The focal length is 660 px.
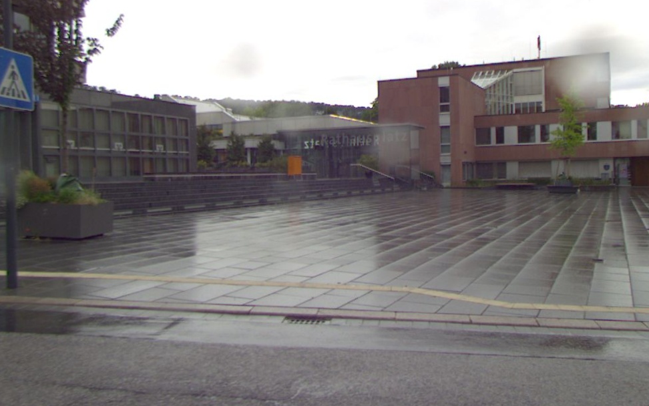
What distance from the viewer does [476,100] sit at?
63.0 m

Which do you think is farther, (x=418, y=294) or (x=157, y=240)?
(x=157, y=240)

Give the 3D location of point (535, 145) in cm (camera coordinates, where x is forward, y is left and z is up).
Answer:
(6078, -1939, 512)

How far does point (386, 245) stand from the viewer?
13592mm

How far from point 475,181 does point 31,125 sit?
129 feet

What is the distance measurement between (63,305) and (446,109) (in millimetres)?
60507

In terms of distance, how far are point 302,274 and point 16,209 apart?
23.4 ft

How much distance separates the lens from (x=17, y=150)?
2600 centimetres

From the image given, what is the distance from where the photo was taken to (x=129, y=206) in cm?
2103

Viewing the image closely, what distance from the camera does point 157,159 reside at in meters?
33.3

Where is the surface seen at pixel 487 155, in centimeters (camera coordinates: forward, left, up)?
(6261, -1543, 430)

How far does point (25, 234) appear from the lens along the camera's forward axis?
13868 mm

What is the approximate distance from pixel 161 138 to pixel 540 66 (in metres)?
49.5

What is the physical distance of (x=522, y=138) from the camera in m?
62.1

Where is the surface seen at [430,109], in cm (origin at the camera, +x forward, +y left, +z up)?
(5801, -935, 793)

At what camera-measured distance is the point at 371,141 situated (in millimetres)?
51004

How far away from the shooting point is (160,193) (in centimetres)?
2374

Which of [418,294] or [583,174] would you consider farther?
[583,174]

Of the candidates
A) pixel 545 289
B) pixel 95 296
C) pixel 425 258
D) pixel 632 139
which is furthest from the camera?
pixel 632 139

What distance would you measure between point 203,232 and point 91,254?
4102 millimetres

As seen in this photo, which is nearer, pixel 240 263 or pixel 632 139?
pixel 240 263

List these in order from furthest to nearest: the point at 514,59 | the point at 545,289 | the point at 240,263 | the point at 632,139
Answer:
the point at 514,59 > the point at 632,139 > the point at 240,263 > the point at 545,289

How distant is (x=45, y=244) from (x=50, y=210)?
26.9 inches
